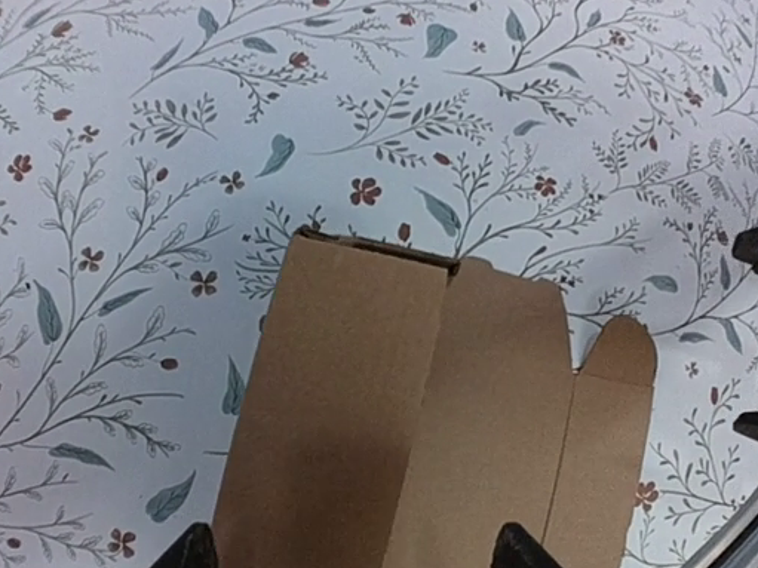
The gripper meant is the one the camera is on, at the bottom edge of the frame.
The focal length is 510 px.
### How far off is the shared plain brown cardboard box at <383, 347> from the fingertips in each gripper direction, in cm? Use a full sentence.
The hand-frame displacement from the fingertips to the shared plain brown cardboard box at <383, 347> is 0.8 centimeters to the right, 1.3 centimeters up and 5.9 centimeters forward.

